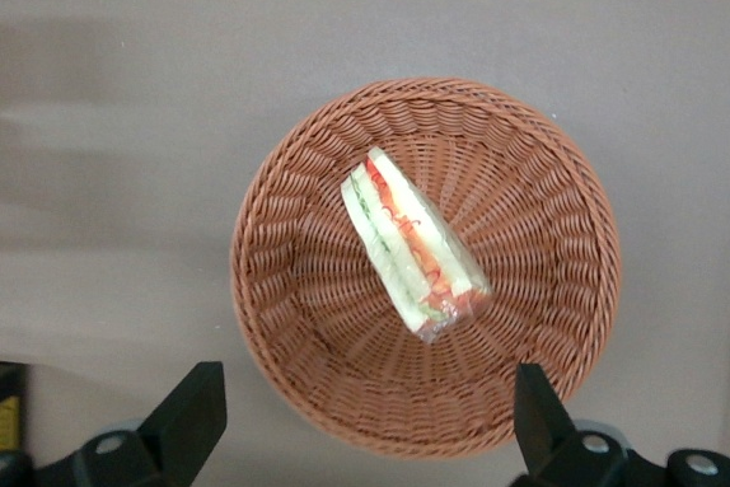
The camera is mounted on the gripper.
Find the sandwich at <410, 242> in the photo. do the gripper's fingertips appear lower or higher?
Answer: In the photo, the gripper's fingertips appear lower than the sandwich at <410, 242>.
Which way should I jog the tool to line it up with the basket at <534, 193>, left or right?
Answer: Going by the photo, right.
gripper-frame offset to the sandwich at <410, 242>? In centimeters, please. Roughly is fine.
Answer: Should be 1 centimeter right, 1 centimeter up and 16 centimeters forward.
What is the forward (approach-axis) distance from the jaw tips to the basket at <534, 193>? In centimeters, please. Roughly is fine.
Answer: About 25 centimeters.
